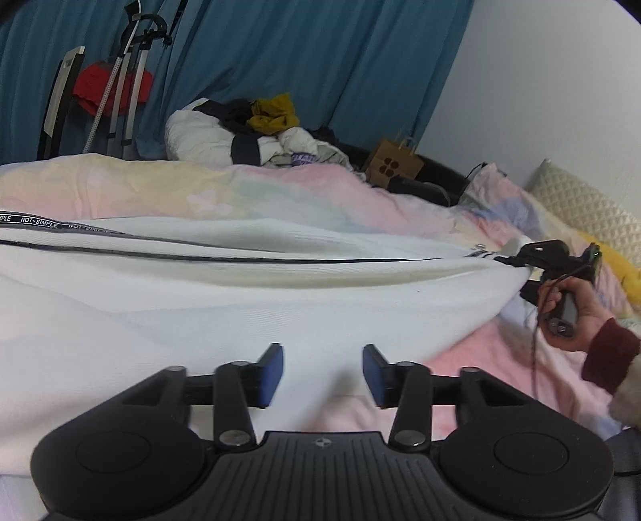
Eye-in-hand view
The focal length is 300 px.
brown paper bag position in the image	(395, 166)
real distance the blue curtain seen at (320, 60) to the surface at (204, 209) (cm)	148.0
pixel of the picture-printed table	can't see any picture-printed table
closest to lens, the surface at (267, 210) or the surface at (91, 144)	surface at (267, 210)
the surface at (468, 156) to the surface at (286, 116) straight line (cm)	127.4
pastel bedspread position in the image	(240, 196)
